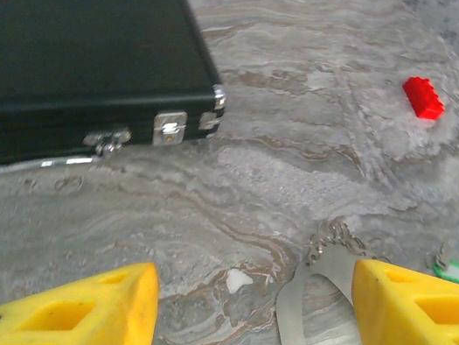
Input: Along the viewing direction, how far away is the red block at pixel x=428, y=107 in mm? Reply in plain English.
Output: Its depth is about 465 mm.
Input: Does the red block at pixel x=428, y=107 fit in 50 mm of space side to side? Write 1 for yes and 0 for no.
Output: 1
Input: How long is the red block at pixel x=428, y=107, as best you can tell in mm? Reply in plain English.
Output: 68 mm, roughly.
